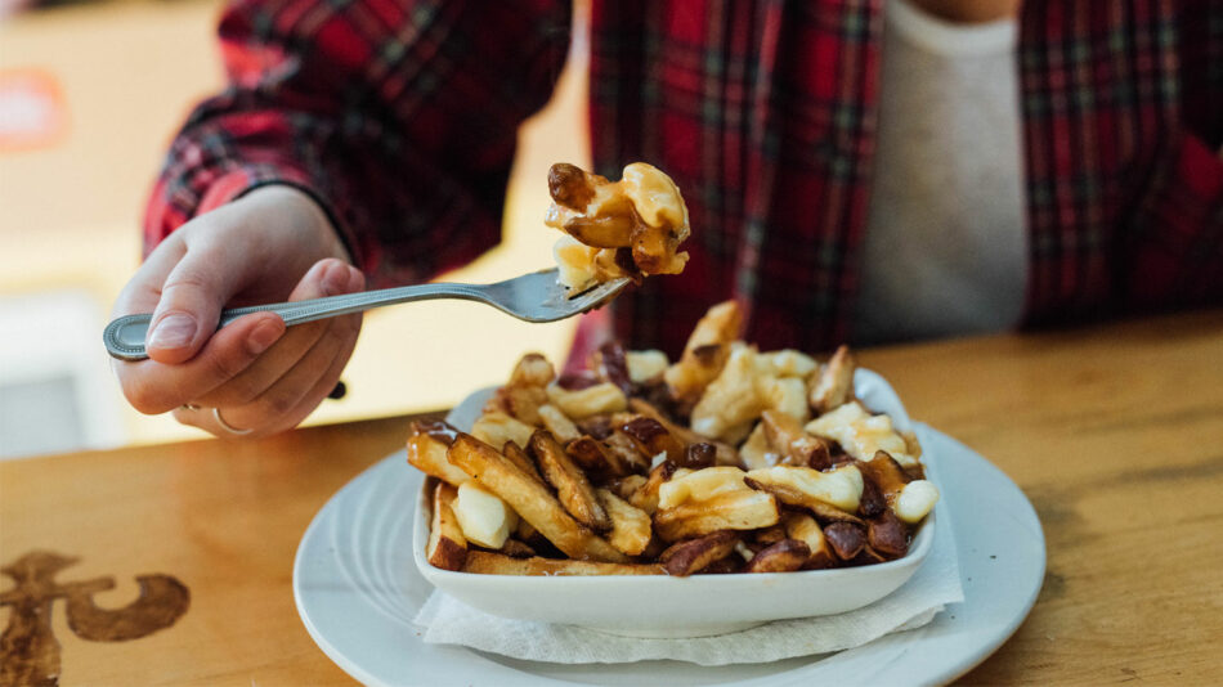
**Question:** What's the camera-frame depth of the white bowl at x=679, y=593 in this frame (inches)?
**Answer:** Approx. 20.9 inches

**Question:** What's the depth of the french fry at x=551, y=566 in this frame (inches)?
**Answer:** Approx. 21.3 inches

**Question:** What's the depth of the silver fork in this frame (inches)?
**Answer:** Approx. 24.3 inches

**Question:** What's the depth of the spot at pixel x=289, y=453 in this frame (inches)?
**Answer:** Approx. 29.2 inches

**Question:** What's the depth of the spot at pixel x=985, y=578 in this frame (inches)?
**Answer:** Approx. 22.8 inches

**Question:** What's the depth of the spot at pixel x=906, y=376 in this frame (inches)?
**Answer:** Approx. 31.4 inches

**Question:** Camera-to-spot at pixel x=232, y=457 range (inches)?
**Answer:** Approx. 29.4 inches

